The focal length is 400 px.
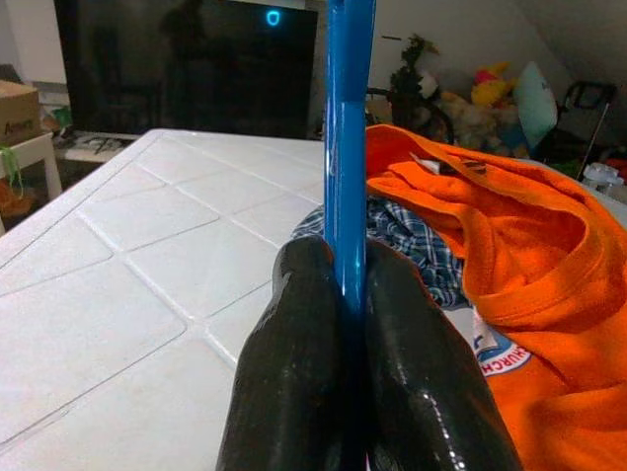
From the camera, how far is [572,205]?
246mm

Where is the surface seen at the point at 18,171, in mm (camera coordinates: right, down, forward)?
(-1115, -243, 1504)

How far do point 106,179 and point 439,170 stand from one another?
0.41m

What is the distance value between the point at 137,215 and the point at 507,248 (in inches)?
13.74

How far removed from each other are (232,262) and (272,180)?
9.49 inches

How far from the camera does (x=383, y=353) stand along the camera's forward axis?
2.44 inches

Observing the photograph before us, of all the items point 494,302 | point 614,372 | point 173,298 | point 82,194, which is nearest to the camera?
point 614,372

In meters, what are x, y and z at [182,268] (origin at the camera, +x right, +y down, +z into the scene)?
(-0.109, 0.027, 0.332)

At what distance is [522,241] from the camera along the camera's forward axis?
0.891 feet

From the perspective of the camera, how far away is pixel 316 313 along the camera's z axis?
0.07 m

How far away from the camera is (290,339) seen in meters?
0.06

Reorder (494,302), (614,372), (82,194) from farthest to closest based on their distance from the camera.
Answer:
1. (82,194)
2. (494,302)
3. (614,372)

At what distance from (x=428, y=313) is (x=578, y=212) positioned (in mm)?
224

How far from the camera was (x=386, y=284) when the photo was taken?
72 mm

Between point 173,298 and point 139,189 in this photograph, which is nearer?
point 173,298

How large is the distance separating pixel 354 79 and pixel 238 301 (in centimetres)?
23.6

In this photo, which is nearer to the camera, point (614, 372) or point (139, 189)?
point (614, 372)

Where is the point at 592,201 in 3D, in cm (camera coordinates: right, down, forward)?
(19.5, -2.4, 27.6)

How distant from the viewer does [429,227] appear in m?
0.31

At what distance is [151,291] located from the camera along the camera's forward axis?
29.8 centimetres

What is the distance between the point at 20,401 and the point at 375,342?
8.70 inches

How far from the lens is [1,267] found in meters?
0.31
